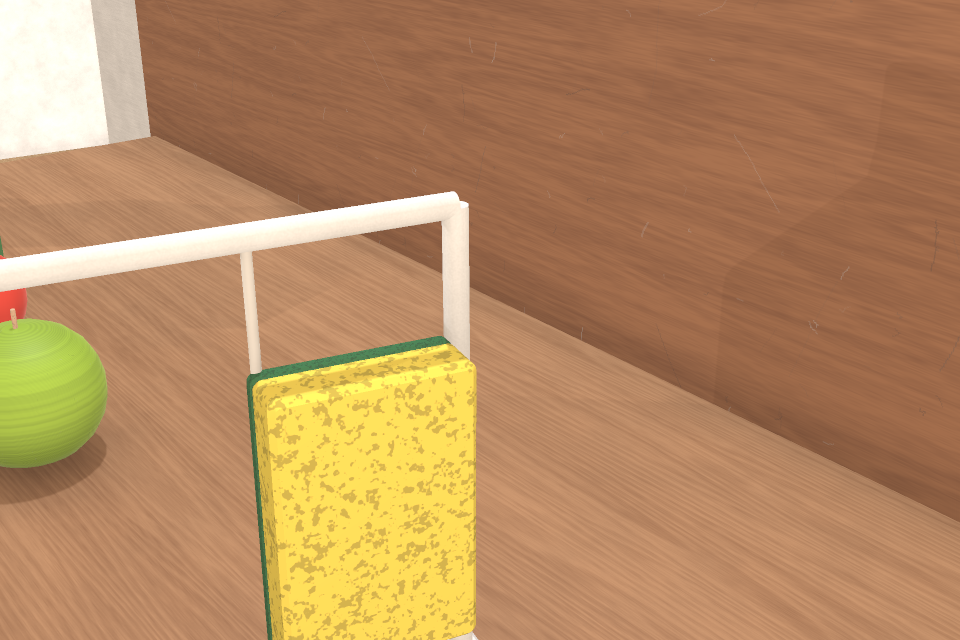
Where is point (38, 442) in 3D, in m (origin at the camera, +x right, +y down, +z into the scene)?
(-0.220, 0.061, 0.602)

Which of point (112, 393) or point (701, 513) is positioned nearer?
point (701, 513)

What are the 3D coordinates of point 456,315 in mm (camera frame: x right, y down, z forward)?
(-8, -2, 403)

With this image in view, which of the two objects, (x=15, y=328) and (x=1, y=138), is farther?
(x=1, y=138)

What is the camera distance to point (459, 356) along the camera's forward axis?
0.392 m

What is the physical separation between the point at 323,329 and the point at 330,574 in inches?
16.23

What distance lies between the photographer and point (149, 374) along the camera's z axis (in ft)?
2.408

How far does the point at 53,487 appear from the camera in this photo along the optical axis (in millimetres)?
615

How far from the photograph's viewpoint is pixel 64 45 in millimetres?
3944

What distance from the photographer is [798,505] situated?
0.597 m

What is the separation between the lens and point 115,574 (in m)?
0.546

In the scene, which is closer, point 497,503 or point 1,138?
point 497,503

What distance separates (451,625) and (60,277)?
0.181 metres

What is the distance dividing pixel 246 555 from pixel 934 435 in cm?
33.2

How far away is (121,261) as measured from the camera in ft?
1.134

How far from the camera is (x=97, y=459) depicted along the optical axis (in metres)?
0.641

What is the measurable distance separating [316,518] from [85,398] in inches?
10.84
